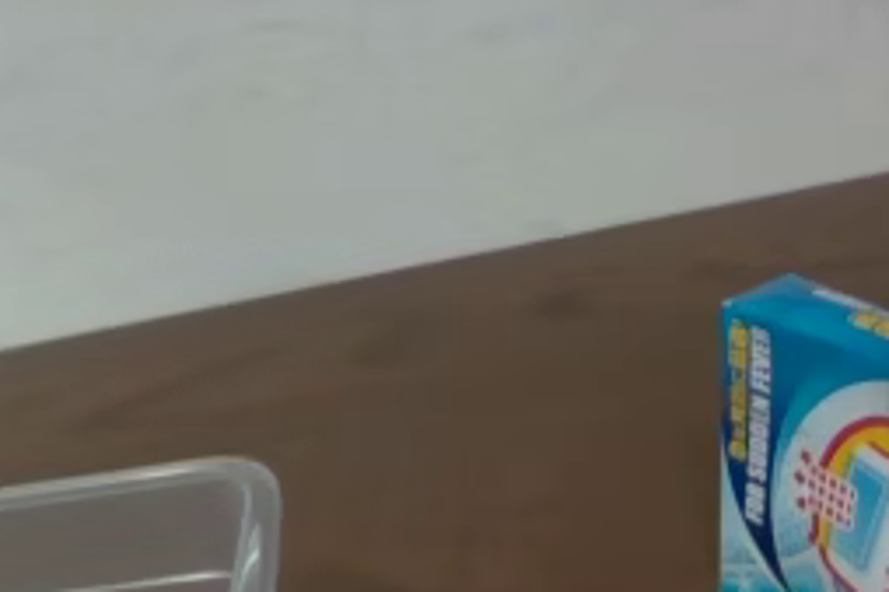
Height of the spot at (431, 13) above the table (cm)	13.2
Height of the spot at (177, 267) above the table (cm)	3.3
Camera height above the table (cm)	25.1
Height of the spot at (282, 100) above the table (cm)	10.6
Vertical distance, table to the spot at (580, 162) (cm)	4.7
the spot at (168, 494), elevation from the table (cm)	9.3
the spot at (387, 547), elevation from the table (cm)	0.0
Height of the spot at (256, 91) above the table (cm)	11.3
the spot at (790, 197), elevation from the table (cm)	0.0
